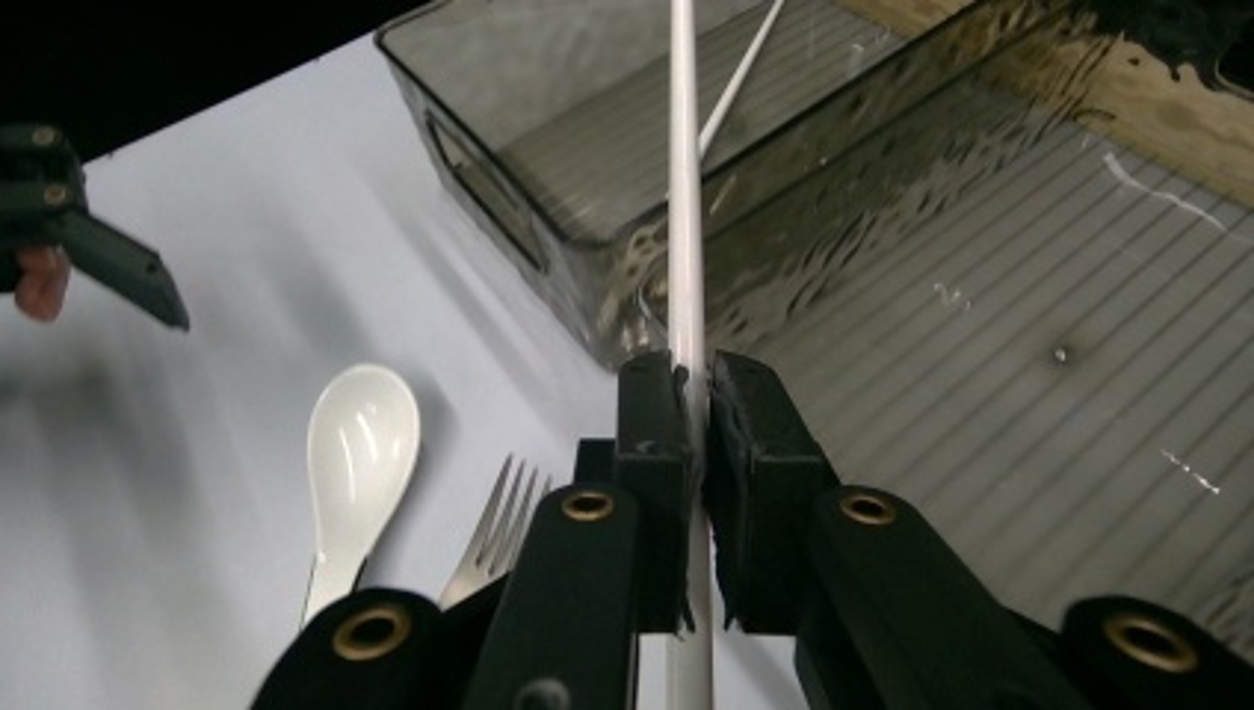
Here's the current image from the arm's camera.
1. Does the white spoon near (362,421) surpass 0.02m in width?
Yes
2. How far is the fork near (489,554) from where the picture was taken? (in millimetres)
215mm or so.
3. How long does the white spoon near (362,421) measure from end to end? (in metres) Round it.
around 0.07m
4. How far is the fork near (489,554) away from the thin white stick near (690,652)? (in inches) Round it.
Roughly 6in.
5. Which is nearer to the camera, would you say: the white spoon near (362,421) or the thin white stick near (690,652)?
Pretty sure it's the thin white stick.
